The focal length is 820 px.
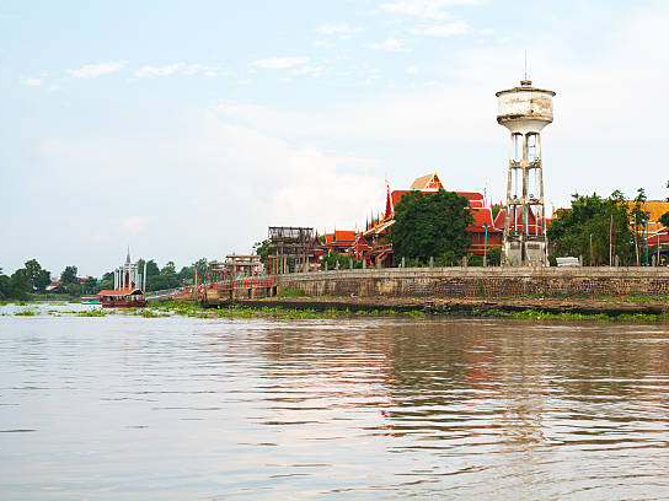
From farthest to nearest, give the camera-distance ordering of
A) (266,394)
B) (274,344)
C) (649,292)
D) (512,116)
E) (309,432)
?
1. (512,116)
2. (649,292)
3. (274,344)
4. (266,394)
5. (309,432)

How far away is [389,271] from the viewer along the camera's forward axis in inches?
2654

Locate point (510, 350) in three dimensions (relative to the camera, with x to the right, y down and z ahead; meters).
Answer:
(4.71, 2.67, 21.98)

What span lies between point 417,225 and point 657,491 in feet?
242

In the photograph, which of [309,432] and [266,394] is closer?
[309,432]

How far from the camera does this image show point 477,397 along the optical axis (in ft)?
39.5

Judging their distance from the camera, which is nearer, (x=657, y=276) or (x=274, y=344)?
(x=274, y=344)

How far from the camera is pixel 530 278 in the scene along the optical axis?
60.2 m

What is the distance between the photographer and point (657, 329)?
3578 centimetres

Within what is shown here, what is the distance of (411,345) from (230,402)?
41.3ft

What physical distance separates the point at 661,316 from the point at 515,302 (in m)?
9.50

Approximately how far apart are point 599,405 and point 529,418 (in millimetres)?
1713

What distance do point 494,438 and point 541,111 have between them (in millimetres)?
64516

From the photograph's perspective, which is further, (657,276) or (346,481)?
(657,276)

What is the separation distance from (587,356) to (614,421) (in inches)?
420

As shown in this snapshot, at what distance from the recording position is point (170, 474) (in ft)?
23.1

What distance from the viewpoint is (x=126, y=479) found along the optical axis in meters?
6.84

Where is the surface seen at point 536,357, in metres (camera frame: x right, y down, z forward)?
(4.80, 2.56, 19.56)

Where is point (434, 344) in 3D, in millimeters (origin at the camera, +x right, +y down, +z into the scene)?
(2953, 2773, 24284)

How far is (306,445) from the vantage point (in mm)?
8345

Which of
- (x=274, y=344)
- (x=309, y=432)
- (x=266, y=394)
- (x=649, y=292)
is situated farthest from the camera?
(x=649, y=292)

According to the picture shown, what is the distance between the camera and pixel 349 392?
12.8 m

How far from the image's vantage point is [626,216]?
7894 centimetres
